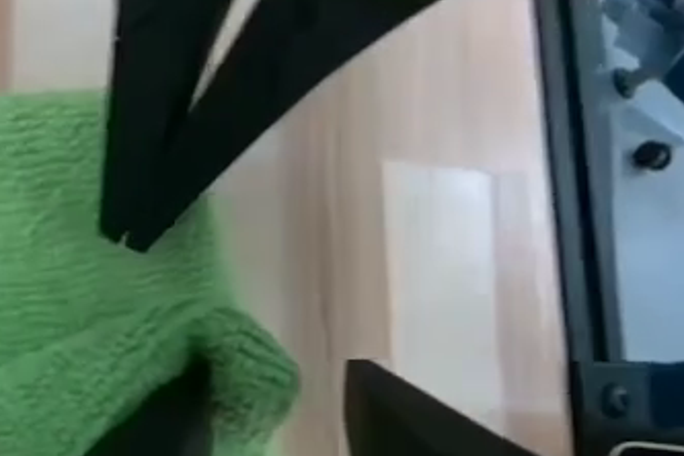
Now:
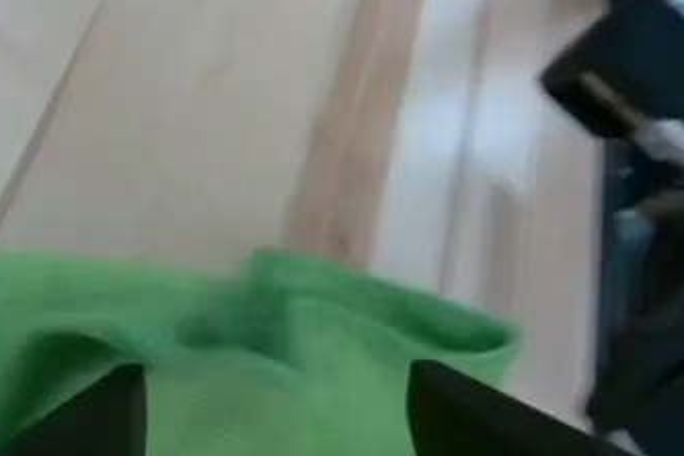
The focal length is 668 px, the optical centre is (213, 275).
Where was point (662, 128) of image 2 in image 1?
moved
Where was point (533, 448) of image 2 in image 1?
on the gripper
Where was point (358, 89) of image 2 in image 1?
out of view
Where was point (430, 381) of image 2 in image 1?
on the gripper
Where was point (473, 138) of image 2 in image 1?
out of view
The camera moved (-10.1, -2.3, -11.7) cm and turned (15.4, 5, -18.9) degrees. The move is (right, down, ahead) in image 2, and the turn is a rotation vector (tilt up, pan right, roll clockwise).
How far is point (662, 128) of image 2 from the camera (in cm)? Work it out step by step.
In image 1: it moved, so can't triangulate
Depth by eye ~ 20.6 cm
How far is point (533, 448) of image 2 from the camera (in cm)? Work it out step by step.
In image 1: it moves with the camera, so can't triangulate
Depth by eye ~ 7.2 cm
